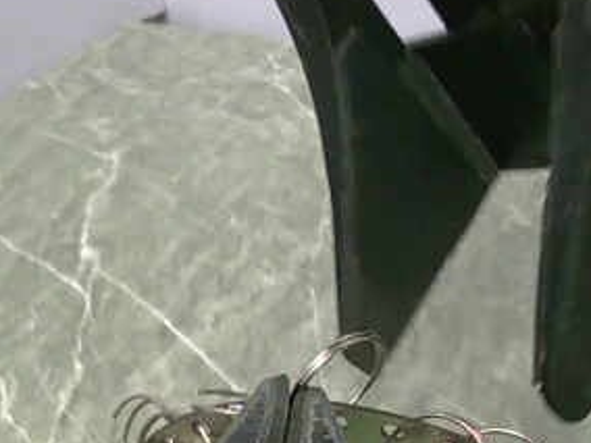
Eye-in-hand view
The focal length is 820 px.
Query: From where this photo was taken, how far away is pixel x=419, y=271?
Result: about 0.229 m
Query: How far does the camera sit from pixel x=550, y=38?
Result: about 0.200 m
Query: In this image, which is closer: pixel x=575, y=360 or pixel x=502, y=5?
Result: pixel x=575, y=360
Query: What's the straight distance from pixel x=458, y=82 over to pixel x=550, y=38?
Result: about 0.034 m
